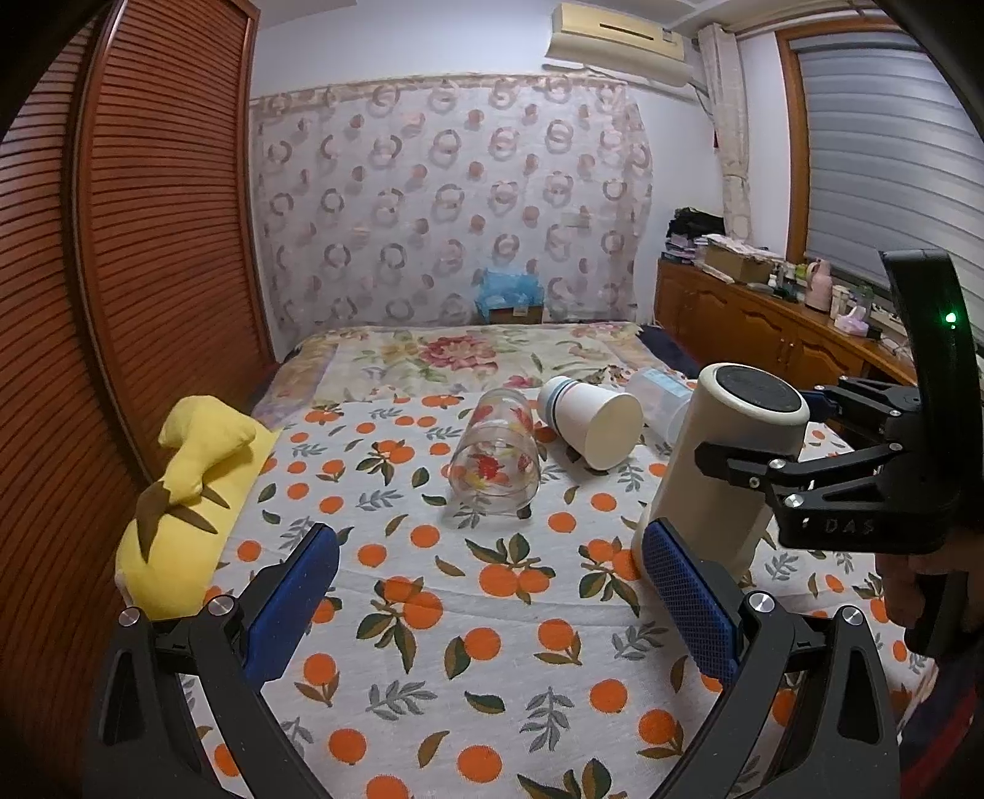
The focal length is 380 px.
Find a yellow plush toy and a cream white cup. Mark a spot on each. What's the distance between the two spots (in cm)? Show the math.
Yellow plush toy: at (176, 539), depth: about 32.1 cm
Cream white cup: at (596, 420), depth: about 29.2 cm
Difference across the image: about 48.5 cm
Depth difference = 32.1 - 29.2 = 2.9 cm
Total distance = sqrt(difference across the image^2 + depth difference^2) = sqrt(48.5^2 + 2.9^2) = 48.6 cm
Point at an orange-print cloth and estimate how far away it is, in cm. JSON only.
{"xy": [473, 653], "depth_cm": 18.2}
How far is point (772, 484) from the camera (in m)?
0.12
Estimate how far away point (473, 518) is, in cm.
27.6
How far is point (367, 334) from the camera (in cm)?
138.3
